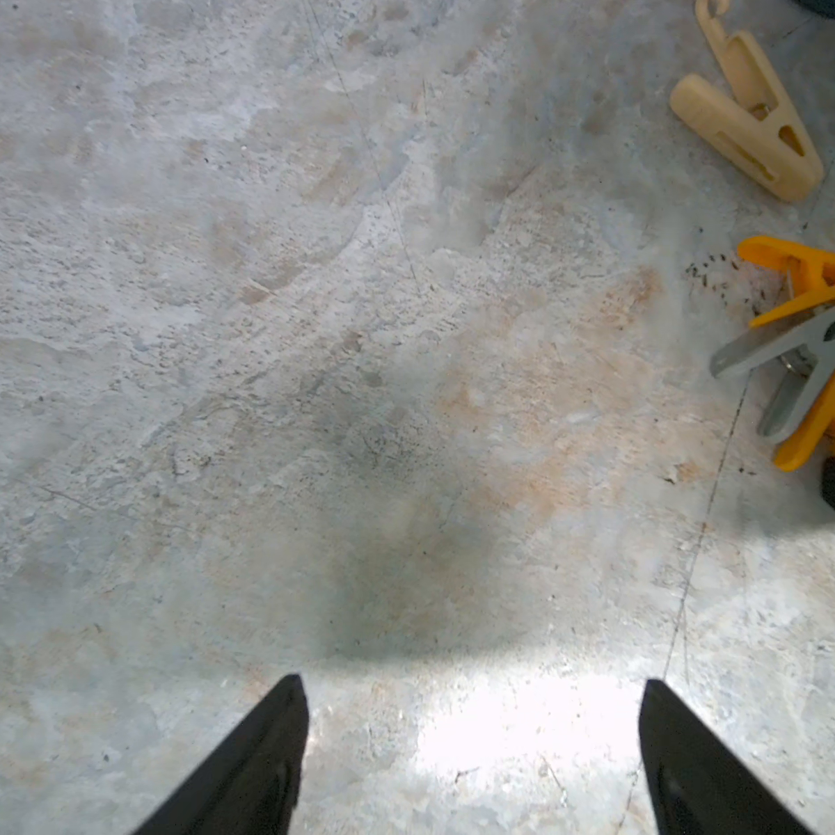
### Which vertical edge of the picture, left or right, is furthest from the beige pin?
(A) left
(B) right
A

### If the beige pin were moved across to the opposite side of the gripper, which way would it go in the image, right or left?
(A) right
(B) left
B

